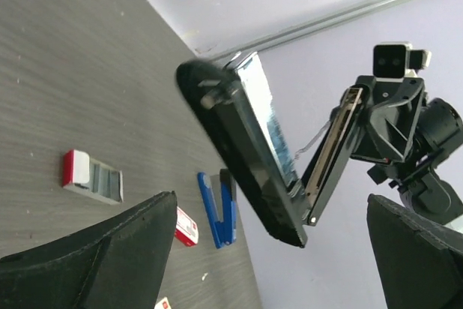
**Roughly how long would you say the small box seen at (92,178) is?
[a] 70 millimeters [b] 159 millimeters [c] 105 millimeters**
a

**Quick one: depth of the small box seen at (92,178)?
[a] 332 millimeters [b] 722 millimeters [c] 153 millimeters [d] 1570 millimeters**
a

